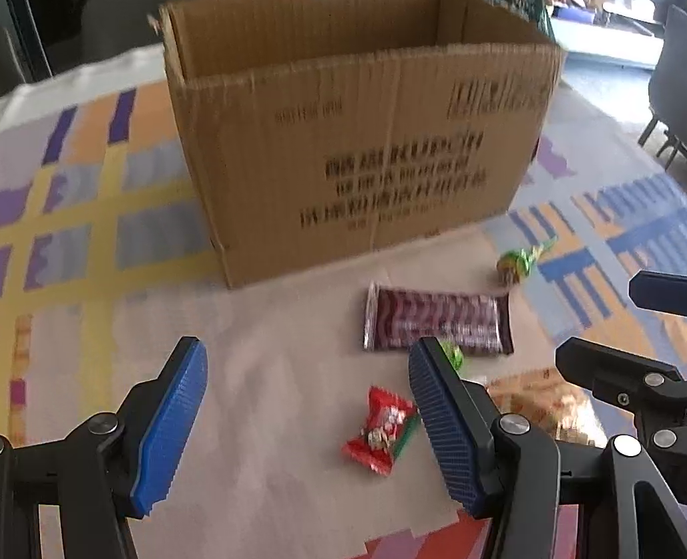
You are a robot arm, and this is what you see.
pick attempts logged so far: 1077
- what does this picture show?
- Black gripper fingers over a patterned cloth with a few wrapped snacks and an open cardboard box.
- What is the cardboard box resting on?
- A colorful patterned cloth
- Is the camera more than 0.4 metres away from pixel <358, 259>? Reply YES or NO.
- NO.
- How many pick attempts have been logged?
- 1077 pick attempts
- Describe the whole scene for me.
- An open cardboard box with dark printing sits on a colorful patterned cloth, with several wrapped snacks or candies scattered in front of it. Black gripper fingers, some with blue ribbed pads, reach in from the bottom and right edges. Part of a dark chair is visible in the background at the upper right.
